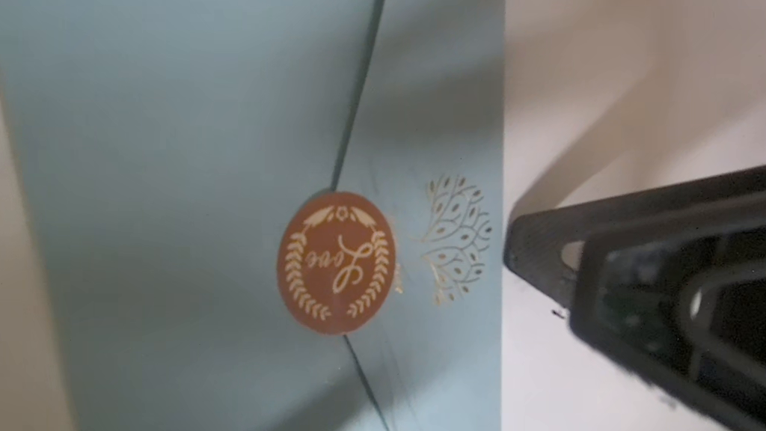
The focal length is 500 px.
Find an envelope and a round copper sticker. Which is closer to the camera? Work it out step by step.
Envelope: at (240, 1), depth ≈ 9.2 cm
Round copper sticker: at (335, 257), depth ≈ 11.4 cm
Compare the depths: 9.2 < 11.4
Closer: envelope
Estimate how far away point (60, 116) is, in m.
0.081
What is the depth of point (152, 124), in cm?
8.8
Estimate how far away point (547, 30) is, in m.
0.139
